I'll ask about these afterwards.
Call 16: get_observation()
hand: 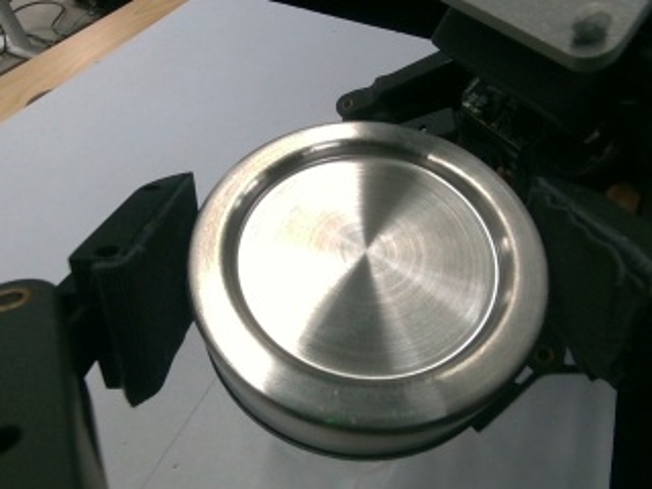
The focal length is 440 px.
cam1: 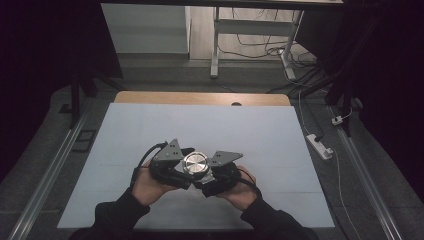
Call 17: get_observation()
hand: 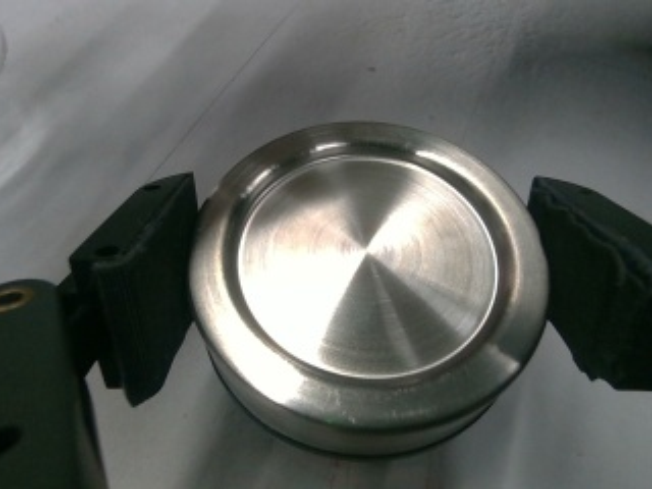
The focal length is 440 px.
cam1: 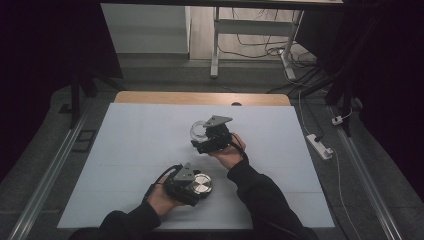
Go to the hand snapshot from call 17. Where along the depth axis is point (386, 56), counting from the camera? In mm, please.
around 188 mm
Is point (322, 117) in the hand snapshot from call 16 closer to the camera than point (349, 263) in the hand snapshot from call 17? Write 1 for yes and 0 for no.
0
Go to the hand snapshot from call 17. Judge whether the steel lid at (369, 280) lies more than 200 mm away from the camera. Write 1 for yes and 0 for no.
0
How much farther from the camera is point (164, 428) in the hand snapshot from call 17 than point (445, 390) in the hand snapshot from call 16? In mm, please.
42 mm
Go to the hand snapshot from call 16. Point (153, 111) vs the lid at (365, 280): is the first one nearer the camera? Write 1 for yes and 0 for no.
0
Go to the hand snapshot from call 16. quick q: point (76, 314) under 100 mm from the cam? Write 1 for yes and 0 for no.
1
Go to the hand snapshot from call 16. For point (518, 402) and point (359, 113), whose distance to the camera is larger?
point (518, 402)
